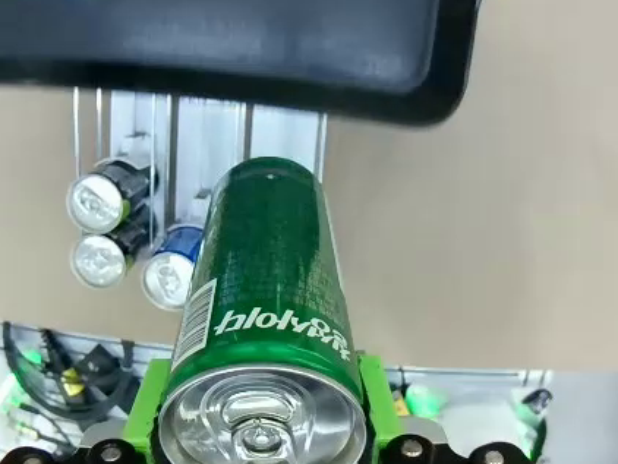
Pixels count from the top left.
Operator: What's the depth to the surface at (523, 157)? Roughly is fine. Don't use digits.
Robot: Fifty-three centimetres.
Operator: What's the depth to the surface at (245, 438)? Roughly is fine. Don't use digits.
Robot: Eleven centimetres.
Operator: What's the depth to the surface at (422, 92)? Roughly is fine. Don't use digits.
Robot: Thirty-four centimetres.
Operator: What's the depth to the surface at (188, 453)? Roughly is fine. Don't use digits.
Robot: Eleven centimetres.
Operator: What's the depth to the surface at (356, 24)? Roughly is fine. Don't use digits.
Robot: Thirty-three centimetres.
Operator: What's the depth to the surface at (129, 431)? Roughly is fine. Don't use digits.
Robot: Ten centimetres.
Operator: Estimate the camera's range to the surface at (37, 232). Roughly is fine. Don't use digits.
Robot: Fifty-seven centimetres.
